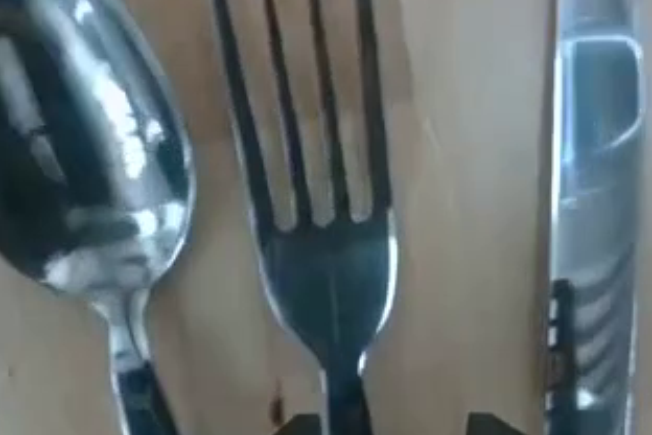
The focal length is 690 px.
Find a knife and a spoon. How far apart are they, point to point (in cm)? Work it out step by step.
Knife: pixel (592, 193), depth: about 11.3 cm
Spoon: pixel (57, 109), depth: about 9.8 cm
Gap in the image plane: about 8.3 cm
Depth gap = 11.3 - 9.8 = 1.5 cm
Total distance = sqrt(gap in the image plane^2 + depth gap^2) = sqrt(8.3^2 + 1.5^2) = 8.4 cm
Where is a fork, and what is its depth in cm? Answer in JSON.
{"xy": [331, 293], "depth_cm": 11.5}
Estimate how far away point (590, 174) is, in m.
0.113
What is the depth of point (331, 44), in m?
0.111
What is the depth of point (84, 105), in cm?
9.8
